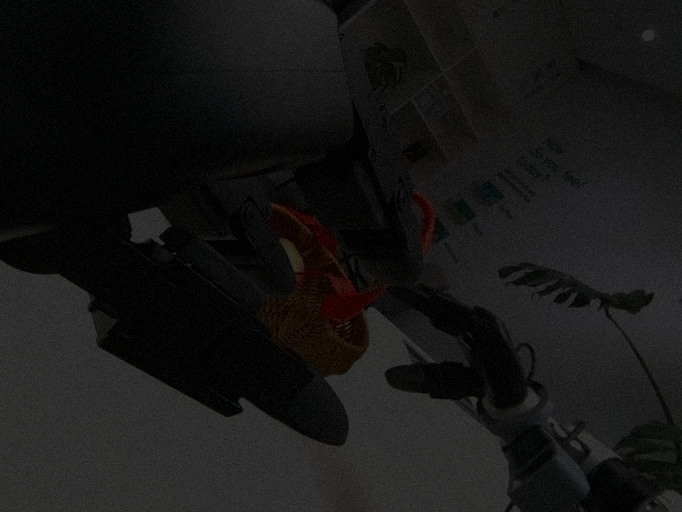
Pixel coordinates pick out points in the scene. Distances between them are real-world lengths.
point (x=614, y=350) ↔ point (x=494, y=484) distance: 2.05 m
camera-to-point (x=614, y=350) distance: 2.42 m
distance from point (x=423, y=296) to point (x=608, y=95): 3.83 m
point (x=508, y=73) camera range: 3.60 m
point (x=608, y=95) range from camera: 3.35 m
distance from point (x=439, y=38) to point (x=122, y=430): 4.03 m
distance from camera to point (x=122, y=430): 0.25 m
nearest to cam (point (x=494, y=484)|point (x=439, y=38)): Point (x=494, y=484)
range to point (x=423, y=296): 0.39 m
